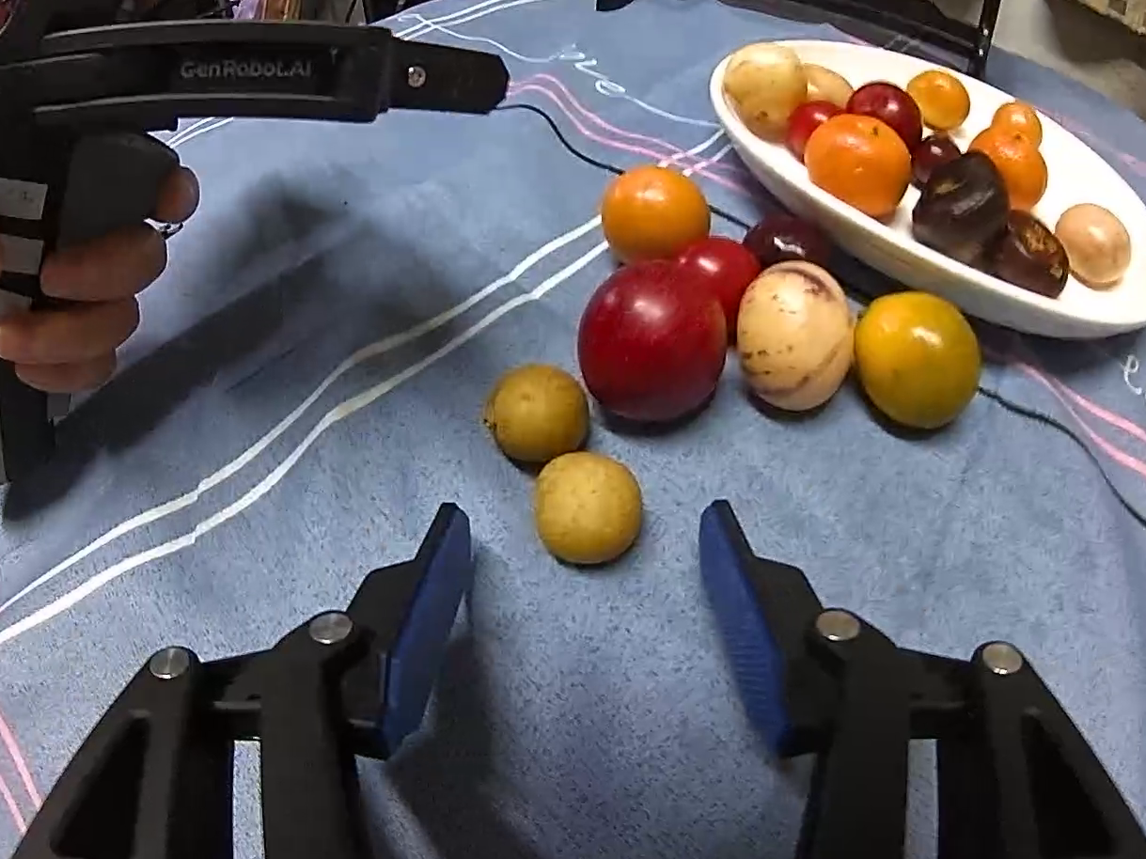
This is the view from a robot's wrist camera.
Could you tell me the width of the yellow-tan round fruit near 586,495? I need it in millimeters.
approximately 24 mm
